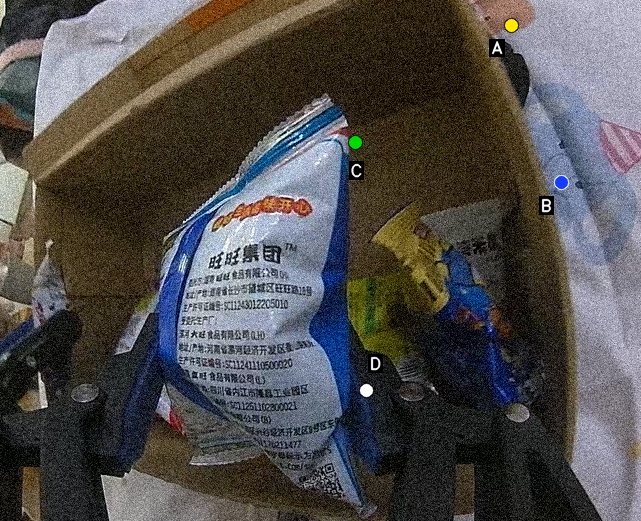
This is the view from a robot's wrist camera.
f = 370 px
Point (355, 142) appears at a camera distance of 0.218 m.
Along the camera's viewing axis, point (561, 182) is 0.190 m out.
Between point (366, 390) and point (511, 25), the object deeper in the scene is point (511, 25).
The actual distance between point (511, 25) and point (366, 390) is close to 0.290 m.
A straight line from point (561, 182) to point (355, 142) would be 0.134 m long.
